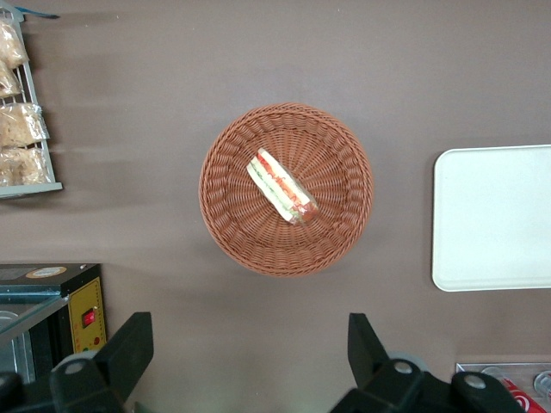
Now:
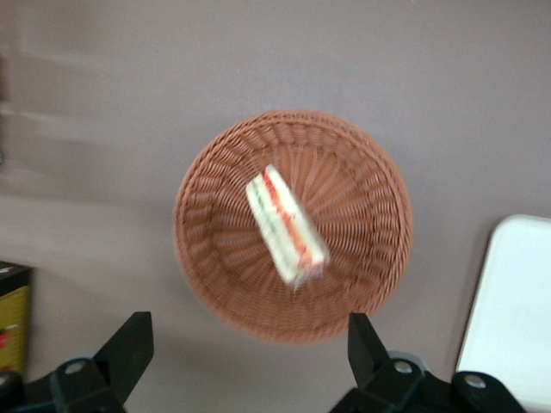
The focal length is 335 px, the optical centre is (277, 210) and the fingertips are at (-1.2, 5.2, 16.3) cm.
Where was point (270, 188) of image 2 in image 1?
[264, 163]
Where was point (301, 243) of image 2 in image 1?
[292, 193]
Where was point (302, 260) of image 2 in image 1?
[295, 204]
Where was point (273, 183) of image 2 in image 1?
[265, 160]
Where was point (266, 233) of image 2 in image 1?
[267, 193]
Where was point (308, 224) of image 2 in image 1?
[297, 183]
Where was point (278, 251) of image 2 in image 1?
[278, 202]
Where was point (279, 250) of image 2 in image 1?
[278, 202]
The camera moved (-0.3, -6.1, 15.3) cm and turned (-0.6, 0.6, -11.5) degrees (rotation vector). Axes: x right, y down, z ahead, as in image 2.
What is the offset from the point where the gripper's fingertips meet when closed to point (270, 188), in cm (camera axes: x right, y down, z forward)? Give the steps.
Same point in image 1: (264, 163)
Lens distortion: small
Without the rotation = (264, 163) rotated by (0.6, -0.6, 11.5) degrees = (270, 157)
Shift in y = 157 − 188 = -31 px
Pixels from centre = 157 − 210 = -53 px
Depth = (focal length × move down − pixels from centre × move ahead) / shift = (335 × (-6.1) − (-53) × 15.3) / (-31) = (-2043.5 − (-810.9)) / (-31) = -1232.6 / (-31) = 39.8 cm
Right of the camera = (x − centre x) × depth / focal length = (270 − 277) × 39.8 / 335 = -0.8 cm
Down from the camera = (y − centre y) × depth / focal length = (188 − 210) × 39.8 / 335 = -2.6 cm
From the fingertips = (right, down, depth) − fingertips = (-0.8, -2.6, 39.8) − (-1.2, 5.2, 16.3) = (0.4, -7.8, 23.5) cm
Is that point where the fingertips would close? no
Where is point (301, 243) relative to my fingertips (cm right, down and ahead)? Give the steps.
Same point in image 1: (292, 193)
Lens distortion: small
Without the rotation = (292, 193) rotated by (0.6, -0.6, 11.5) degrees = (292, 192)
Shift in y = 192 − 243 = -51 px
Pixels from centre = 192 − 210 = -18 px
Depth = (focal length × move down − pixels from centre × move ahead) / shift = (335 × (-6.1) − (-18) × 15.3) / (-51) = (-2043.5 − (-275.4)) / (-51) = -1768.1 / (-51) = 34.7 cm
Right of the camera = (x − centre x) × depth / focal length = (301 − 277) × 34.7 / 335 = 2.5 cm
Down from the camera = (y − centre y) × depth / focal length = (243 − 210) × 34.7 / 335 = 3.4 cm
From the fingertips = (right, down, depth) − fingertips = (2.5, 3.4, 34.7) − (-1.2, 5.2, 16.3) = (3.7, -1.8, 18.4) cm
Is that point where the fingertips would close? no
